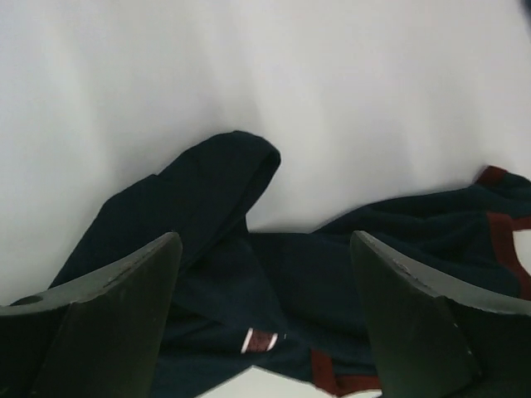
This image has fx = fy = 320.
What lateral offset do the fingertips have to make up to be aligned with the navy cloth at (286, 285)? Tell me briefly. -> For the navy cloth at (286, 285): 0.026 m right.
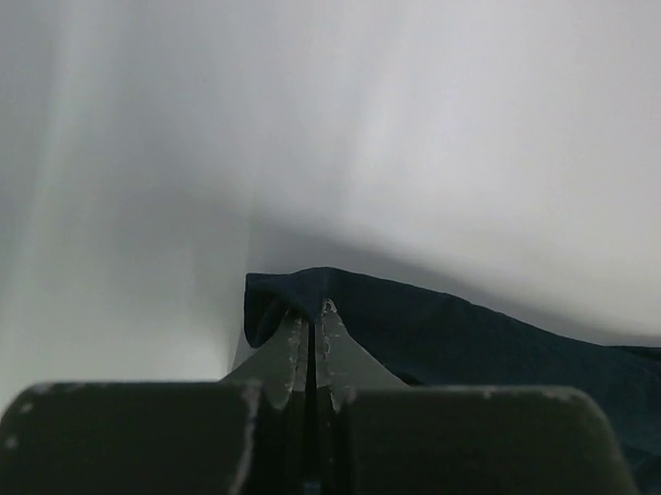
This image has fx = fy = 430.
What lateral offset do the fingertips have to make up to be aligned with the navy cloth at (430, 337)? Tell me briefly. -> For the navy cloth: 0.053 m right.
